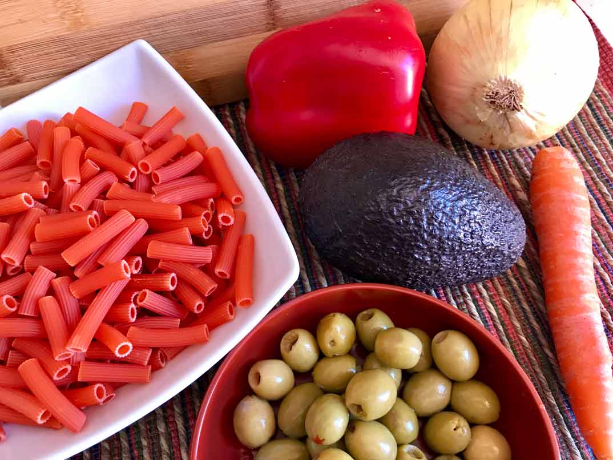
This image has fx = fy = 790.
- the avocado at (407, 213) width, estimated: 7cm.
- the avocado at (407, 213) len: 10cm.
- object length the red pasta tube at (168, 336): 3cm.
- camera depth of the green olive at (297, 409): 33cm.
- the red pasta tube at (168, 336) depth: 34cm.
